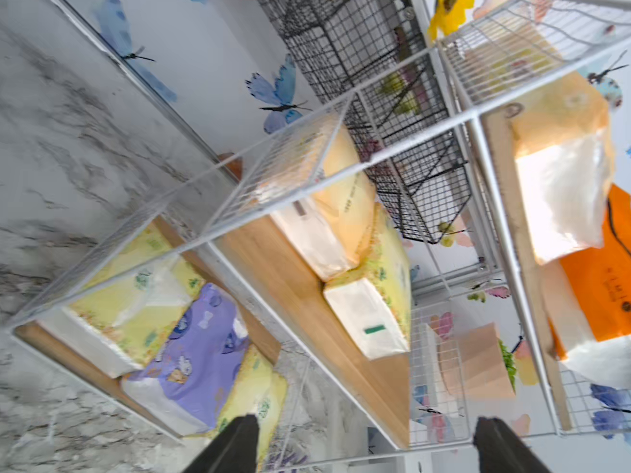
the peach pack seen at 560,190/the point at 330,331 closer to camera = peach pack seen at 560,190
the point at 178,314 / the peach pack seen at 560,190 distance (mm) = 380
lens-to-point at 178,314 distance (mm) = 389
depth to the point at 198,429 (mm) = 376
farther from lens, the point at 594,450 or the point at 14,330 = point at 594,450
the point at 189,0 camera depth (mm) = 471
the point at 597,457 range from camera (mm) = 498
